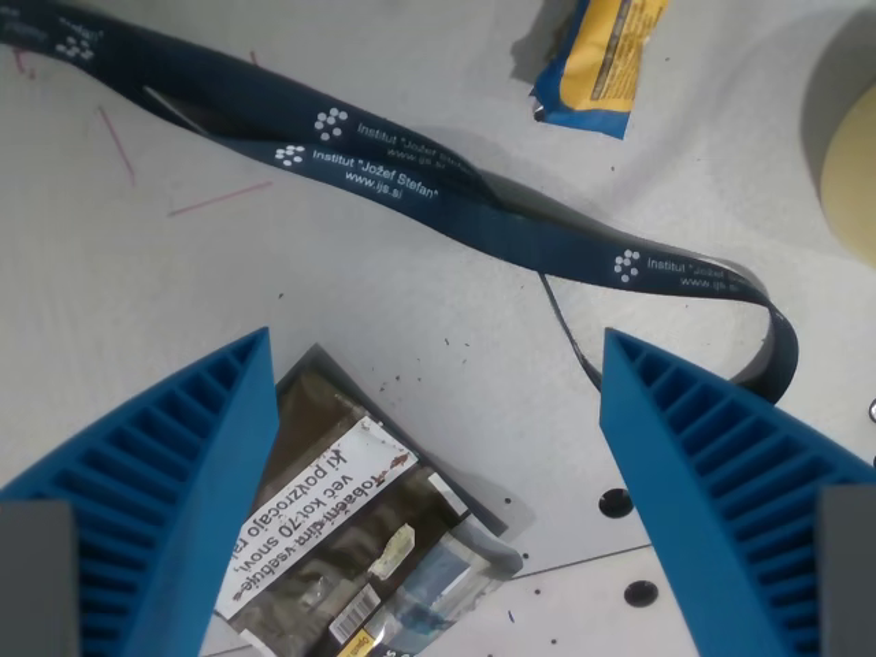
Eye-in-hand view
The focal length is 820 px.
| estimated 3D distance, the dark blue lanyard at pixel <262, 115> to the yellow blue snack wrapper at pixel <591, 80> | 12.8 centimetres. |
